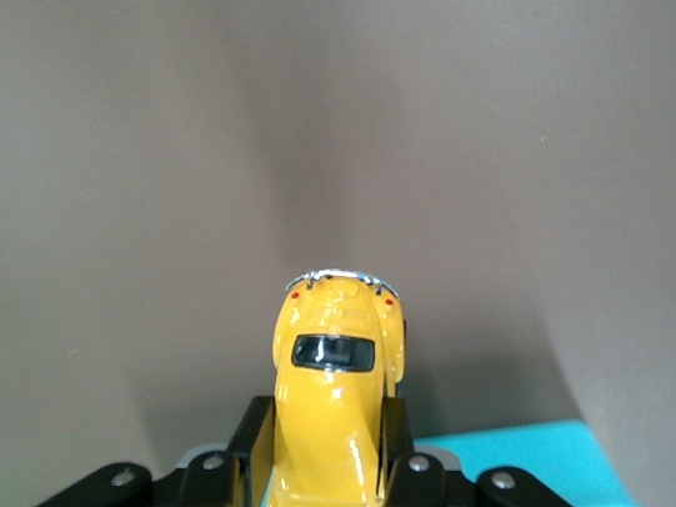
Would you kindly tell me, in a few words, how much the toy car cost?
Can't tell from the photo
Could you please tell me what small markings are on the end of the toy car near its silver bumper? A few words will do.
Two small red dots
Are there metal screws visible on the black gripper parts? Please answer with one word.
Yes
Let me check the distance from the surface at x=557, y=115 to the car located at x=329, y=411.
Roughly 23 centimeters in a straight line.
